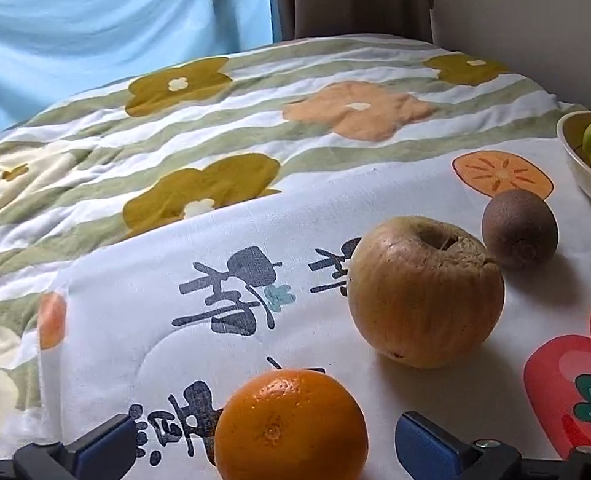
I want to know how far the spot at pixel (132, 386) is from the camera. Use m. No need to be exact.
Answer: 0.22
What depth would a depth sensor at the camera report for the spot at pixel (263, 461) in m? No need to be exact.
Answer: 0.14
What's the distance from my viewpoint to the spot at pixel (448, 119) in m? No need to be exact.
Answer: 0.86
the spot at pixel (26, 472) vs the spot at pixel (10, 286), which is further away
Answer: spot at pixel (10, 286)
Could you estimate how far the spot at pixel (320, 50) is from the camera in m? No need to be exact.
Answer: 1.18
Could you estimate how far the spot at pixel (72, 247) is from the camera in m? No need to be exact.
Answer: 0.66
